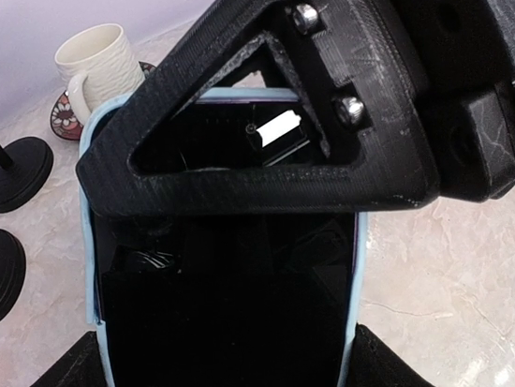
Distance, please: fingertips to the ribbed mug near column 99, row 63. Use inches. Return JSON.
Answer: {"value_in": 13.0}
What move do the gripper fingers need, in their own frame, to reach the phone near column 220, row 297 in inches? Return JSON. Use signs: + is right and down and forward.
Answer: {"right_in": -0.1, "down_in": -0.9, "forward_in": 0.0}
